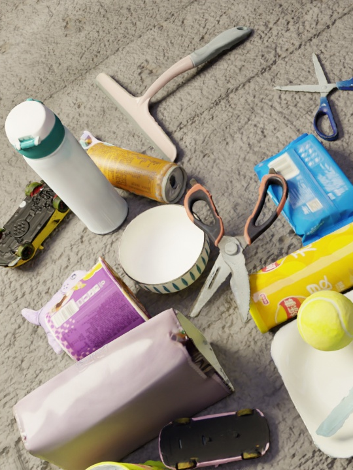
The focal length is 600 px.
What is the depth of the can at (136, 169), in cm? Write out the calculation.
Edge pixels: (86, 152), (187, 180)
Actual size across the view ~ 14.9 cm
Apparent size = sqrt((187 - 86)**2 + (180 - 152)**2) = 105 px
Distance from the camera = focal length * actual size / apparent size = 600 * 14.9 / 105 = 85.1 cm
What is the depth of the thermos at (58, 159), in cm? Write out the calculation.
Edge pixels: (13, 107), (117, 228)
Actual size across the view ~ 20.7 cm
Apparent size = sqrt((117 - 13)**2 + (228 - 107)**2) = 160 px
Distance from the camera = focal length * actual size / apparent size = 600 * 20.7 / 160 = 77.6 cm
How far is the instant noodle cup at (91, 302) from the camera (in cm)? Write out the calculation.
Edge pixels: (55, 338), (127, 285)
Actual size across the view ~ 10.8 cm
Apparent size = sqrt((127 - 55)**2 + (338 - 285)**2) = 89 px
Distance from the camera = focal length * actual size / apparent size = 600 * 10.8 / 89 = 72.8 cm
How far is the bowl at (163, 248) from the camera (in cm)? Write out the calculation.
Edge pixels: (117, 250), (210, 250)
Actual size across the view ~ 12.0 cm
Apparent size = 210 - 117 = 93 px
Distance from the camera = focal length * actual size / apparent size = 600 * 12.0 / 93 = 77.4 cm
